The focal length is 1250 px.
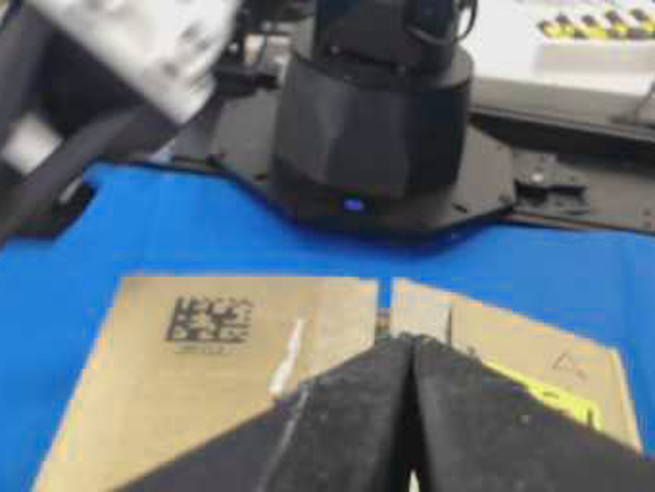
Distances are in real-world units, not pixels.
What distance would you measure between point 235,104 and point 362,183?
157 mm

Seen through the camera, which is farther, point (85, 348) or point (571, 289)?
point (571, 289)

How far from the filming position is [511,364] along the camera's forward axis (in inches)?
19.00

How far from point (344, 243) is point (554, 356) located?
30.1 cm

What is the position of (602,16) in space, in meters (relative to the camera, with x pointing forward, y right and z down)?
(1.319, 0.290, -0.243)

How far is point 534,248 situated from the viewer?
2.642 ft

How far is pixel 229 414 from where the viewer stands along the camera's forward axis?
43.8cm

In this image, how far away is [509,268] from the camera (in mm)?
781

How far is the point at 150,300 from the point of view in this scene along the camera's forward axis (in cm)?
50.1

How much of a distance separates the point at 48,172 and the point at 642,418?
36.4 cm

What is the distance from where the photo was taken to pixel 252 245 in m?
0.769

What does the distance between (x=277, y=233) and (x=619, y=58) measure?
1.923 ft

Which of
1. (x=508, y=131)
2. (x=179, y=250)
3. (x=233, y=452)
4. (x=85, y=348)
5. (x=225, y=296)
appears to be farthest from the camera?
(x=508, y=131)

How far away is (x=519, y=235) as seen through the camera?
0.819 meters

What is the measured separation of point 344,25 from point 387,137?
0.073m

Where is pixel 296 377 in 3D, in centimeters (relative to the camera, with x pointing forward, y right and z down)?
(46.0, -1.1, 4.8)

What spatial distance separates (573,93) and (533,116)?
236 millimetres

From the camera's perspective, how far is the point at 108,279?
71.4 centimetres

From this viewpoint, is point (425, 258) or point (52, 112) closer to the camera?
point (52, 112)

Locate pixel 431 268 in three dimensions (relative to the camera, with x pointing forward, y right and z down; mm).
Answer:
(769, 64, 14)

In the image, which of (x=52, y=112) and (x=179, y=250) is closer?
(x=52, y=112)

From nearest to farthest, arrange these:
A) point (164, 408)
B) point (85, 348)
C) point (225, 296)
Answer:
1. point (164, 408)
2. point (225, 296)
3. point (85, 348)

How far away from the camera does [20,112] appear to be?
1.422 feet
